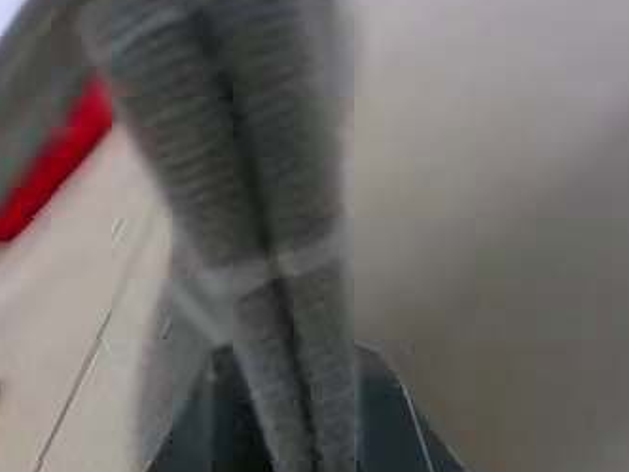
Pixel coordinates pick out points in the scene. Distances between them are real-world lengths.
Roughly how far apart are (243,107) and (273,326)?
17 mm

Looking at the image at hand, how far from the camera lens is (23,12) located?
62mm

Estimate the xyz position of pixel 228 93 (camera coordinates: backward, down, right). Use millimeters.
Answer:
(-57, -11, -7)

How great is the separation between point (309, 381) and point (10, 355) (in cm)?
36.9

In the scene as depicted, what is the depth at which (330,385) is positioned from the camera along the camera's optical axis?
0.06 metres

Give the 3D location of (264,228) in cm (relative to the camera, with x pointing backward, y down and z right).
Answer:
(-5.7, -0.1, -0.4)

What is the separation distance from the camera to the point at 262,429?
6.6cm

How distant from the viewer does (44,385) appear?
1.105 ft

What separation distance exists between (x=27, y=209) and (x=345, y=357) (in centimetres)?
48.1

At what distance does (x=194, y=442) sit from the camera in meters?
0.07

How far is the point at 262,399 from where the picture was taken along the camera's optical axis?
0.06 m

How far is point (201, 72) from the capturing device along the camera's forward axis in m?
0.06

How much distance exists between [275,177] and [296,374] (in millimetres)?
16

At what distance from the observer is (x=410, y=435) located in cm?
6.7

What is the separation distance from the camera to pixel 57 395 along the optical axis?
1.059 feet

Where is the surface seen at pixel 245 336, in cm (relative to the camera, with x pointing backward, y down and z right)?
(-5.9, 0.8, -0.5)
